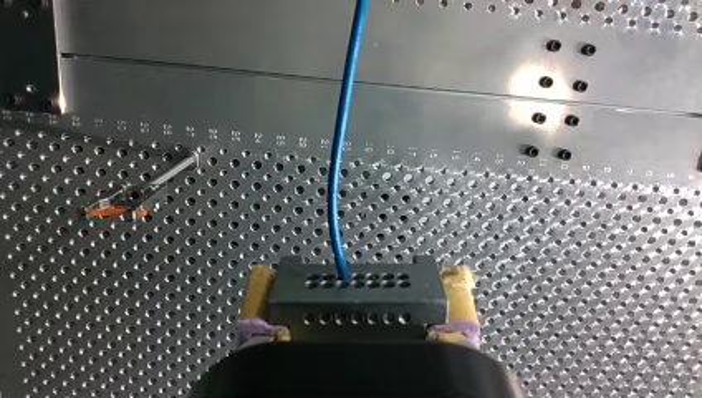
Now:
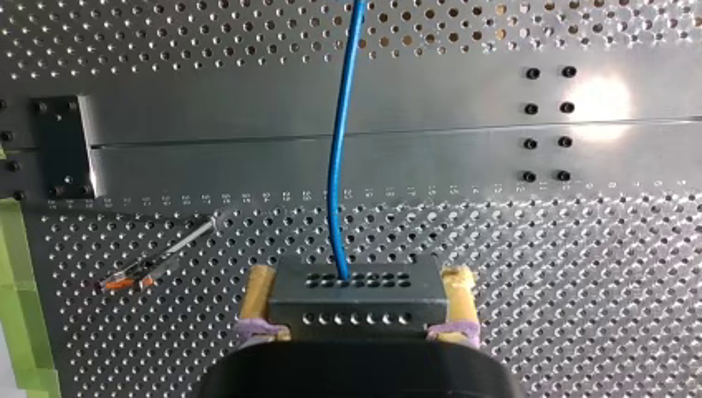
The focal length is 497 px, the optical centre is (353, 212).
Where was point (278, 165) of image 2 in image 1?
[276, 104]
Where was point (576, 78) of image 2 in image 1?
[593, 57]
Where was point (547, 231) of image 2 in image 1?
[538, 207]
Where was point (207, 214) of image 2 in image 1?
[189, 148]
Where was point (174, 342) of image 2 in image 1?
[136, 283]
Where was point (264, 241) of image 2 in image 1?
[249, 185]
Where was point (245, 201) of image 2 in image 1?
[234, 139]
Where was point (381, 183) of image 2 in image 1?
[382, 138]
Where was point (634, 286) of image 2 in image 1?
[610, 269]
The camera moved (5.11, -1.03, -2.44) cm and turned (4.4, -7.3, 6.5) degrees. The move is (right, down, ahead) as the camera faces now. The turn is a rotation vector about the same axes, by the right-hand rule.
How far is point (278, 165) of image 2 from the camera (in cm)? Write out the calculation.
In image 1: (276, 104)
Lens distortion: small
Without the rotation = (276, 104) rotated by (-4.4, 7.3, -6.5) degrees = (331, 150)
Shift in x = 331 − 278 = 53 px
Pixels from centre = 331 − 353 = -22 px
Depth = (focal length × move right − pixels from centre × move ahead) / shift = (497 × 5.11 − (-22) × (-2.44)) / 53 = (2539.67 − 53.68) / 53 = 2485.99 / 53 = 46.9 cm
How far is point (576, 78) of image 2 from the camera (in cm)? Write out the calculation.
In image 1: (593, 57)
Lens distortion: small
Without the rotation = (593, 57) rotated by (-4.4, 7.3, -6.5) degrees = (651, 58)
Shift in x = 651 − 576 = 75 px
Pixels from centre = 651 − 353 = 298 px
Depth = (focal length × move right − pixels from centre × move ahead) / shift = (497 × 5.11 − 298 × (-2.44)) / 75 = (2539.67 − (-727.12)) / 75 = 3266.79 / 75 = 43.6 cm
